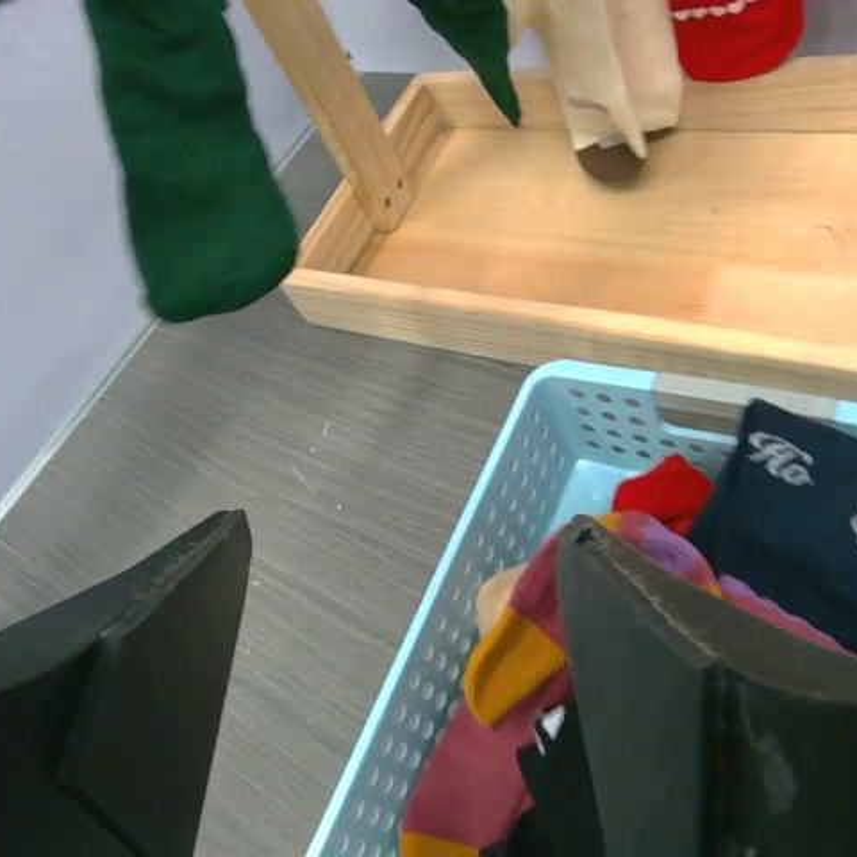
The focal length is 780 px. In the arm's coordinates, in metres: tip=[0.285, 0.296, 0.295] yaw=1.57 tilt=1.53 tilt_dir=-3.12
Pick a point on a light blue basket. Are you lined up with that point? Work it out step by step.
Light blue basket: at (586, 432)
Spot straight below the gripper: (634, 814)
Gap right in the image: about 0.013 m (measured in the arm's xy plane; from this camera angle, the point appears left of the landing spot)
Gap up in the image: about 0.188 m
Image right, in the arm's axes = (cos(yaw), sin(yaw)) = (cos(1.57), sin(1.57)) = (0.001, 1.000)
Image up, in the arm's axes = (-sin(yaw), cos(yaw)) = (-1.000, 0.001)
Move = gap right * image right + gap up * image up = 0.013 * (0.001, 1.000) + 0.188 * (-1.000, 0.001) = (-0.188, 0.013) m
Goal = tip + move = (0.285, 0.296) + (-0.188, 0.013) = (0.097, 0.309) m
Length of the move = sqrt((-0.188)^2 + 0.013^2) = 0.188 m
Lined up (within 0.02 m)? 0.188 >= 0.02, so no
